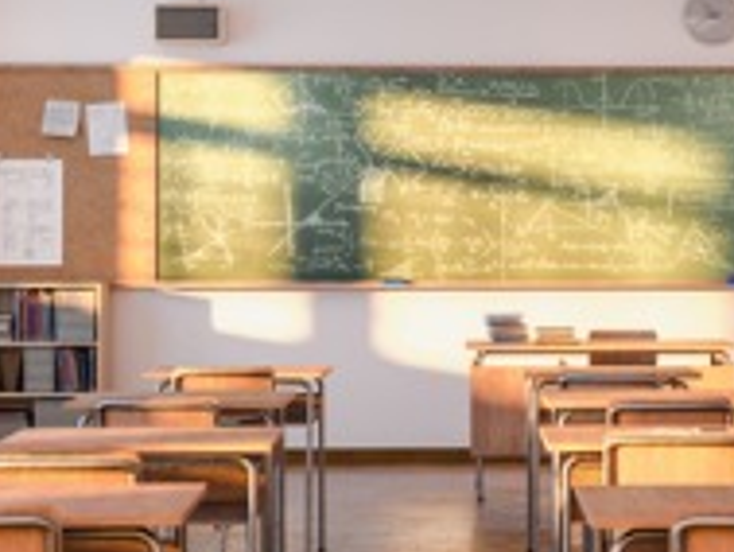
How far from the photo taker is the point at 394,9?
36.3 ft

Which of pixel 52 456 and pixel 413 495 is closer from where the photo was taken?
pixel 52 456

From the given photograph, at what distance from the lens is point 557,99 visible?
36.2 feet

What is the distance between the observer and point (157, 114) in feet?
36.6

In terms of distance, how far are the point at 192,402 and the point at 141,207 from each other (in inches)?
201

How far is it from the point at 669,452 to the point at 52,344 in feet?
22.6

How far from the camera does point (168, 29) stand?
35.9 feet

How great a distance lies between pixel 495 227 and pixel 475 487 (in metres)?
2.02

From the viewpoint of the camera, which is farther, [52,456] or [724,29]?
[724,29]

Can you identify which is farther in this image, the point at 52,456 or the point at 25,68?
the point at 25,68

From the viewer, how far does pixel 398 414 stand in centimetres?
1115

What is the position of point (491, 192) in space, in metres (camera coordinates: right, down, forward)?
(0.77, -0.51, 11.07)

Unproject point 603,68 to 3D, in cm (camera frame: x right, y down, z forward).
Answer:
(145, -127, 1101)

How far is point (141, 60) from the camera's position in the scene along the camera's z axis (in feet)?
36.5

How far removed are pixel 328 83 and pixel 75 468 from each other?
23.2ft

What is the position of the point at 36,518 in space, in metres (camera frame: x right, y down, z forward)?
(-0.57, 0.43, 3.21)

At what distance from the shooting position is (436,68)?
1104cm

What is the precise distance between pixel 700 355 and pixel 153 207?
350 centimetres

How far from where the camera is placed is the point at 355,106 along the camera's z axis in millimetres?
11073

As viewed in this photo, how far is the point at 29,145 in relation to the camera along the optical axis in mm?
11184

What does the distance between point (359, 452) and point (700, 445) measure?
679cm
